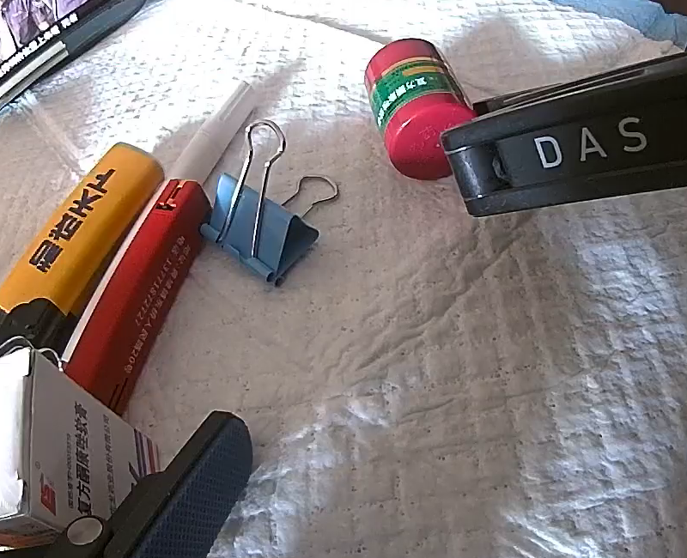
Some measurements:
Report the depth value at the spot at pixel <534, 462>. Roughly is fine.
Answer:
Roughly 4 inches.
Depth-wise, which is further back, the spot at pixel <640, 57> or the spot at pixel <329, 234>?
Answer:
The spot at pixel <640, 57>.
I'd like to know which is nearer the camera: the spot at pixel <647, 203> or the spot at pixel <167, 97>.
Answer:
The spot at pixel <647, 203>.
What depth does the camera see the spot at pixel <193, 512> at? Roughly is fine.
Answer:
Roughly 4 inches.
how far away is the spot at pixel <619, 415> from the camera in this shot
Roughly is fine.
Answer:
Roughly 4 inches.
Compute the norm of the vector from the spot at pixel <167, 97> to the spot at pixel <640, 57>. Roughly is fine.
Answer:
Roughly 8 inches.
